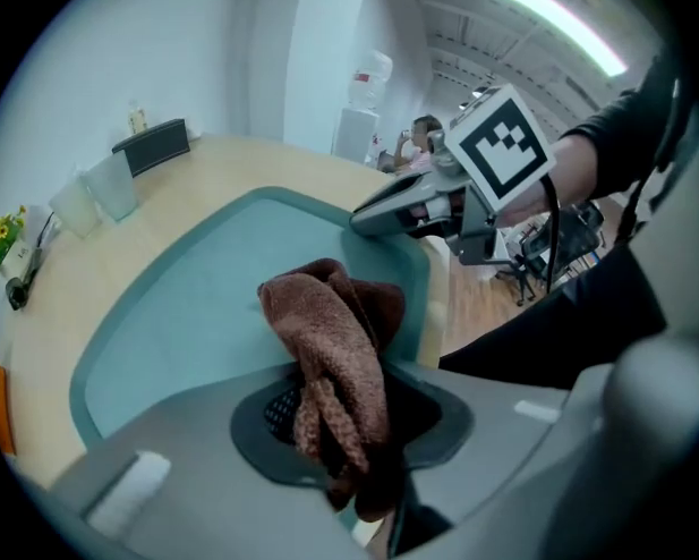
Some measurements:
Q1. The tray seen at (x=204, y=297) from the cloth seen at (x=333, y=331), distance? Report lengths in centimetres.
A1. Roughly 11.9 cm.

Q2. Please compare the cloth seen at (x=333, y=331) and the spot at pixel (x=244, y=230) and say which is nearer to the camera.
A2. The cloth seen at (x=333, y=331).

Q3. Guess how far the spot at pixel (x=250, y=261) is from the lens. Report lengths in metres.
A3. Roughly 0.148 m.

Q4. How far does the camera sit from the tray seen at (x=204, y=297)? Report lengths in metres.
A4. Roughly 0.118 m.

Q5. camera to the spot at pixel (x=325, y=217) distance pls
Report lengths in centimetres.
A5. Roughly 20.6 cm.

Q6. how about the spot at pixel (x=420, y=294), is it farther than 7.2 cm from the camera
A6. Yes.

